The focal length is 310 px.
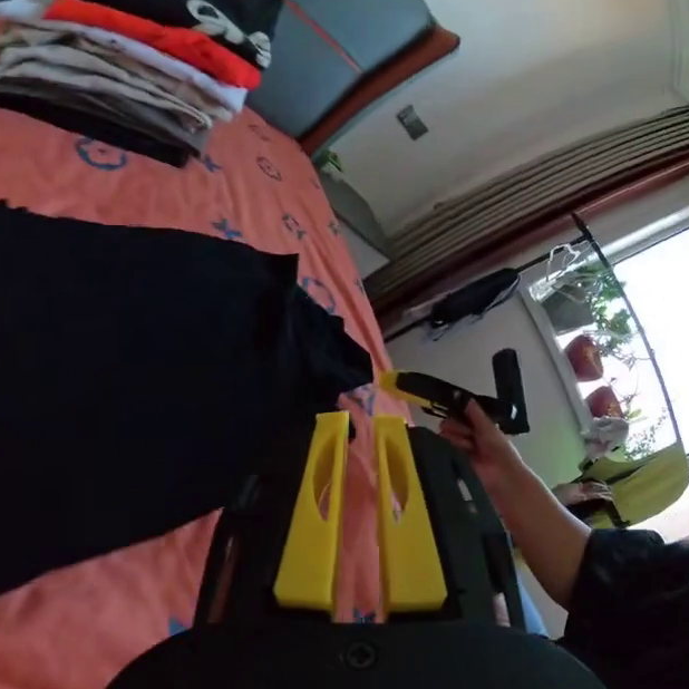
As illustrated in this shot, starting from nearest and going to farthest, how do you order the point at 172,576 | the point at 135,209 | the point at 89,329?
the point at 172,576 < the point at 89,329 < the point at 135,209

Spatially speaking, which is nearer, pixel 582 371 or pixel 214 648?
pixel 214 648

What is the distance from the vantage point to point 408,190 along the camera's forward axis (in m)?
1.405

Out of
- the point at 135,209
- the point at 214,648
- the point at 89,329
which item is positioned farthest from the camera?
the point at 135,209

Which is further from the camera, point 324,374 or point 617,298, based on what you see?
point 617,298

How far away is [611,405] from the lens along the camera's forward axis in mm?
1056

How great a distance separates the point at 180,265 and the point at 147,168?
16.8 cm

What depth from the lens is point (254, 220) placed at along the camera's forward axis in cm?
44.2

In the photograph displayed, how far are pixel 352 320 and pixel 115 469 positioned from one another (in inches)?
16.50

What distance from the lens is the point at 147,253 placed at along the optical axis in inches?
9.91

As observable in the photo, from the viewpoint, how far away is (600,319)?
119.1 centimetres

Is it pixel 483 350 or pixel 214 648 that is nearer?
pixel 214 648

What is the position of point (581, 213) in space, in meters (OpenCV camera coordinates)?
(1.036, -0.642, 1.129)

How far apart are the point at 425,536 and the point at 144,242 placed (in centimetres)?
31.4

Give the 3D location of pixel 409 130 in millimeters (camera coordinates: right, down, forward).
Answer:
(252, -871, 1120)

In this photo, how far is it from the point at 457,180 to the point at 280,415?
1.544 m

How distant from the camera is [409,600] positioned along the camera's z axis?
5.0 cm

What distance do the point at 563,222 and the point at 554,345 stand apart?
55.5cm

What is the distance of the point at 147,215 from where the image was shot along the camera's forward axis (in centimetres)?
28.2

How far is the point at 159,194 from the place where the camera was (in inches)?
12.24

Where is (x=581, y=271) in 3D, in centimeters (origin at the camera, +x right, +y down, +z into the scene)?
(110.8, -40.2, 124.4)

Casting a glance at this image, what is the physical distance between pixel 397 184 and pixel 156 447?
147.3 cm

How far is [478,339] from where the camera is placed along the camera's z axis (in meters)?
1.358
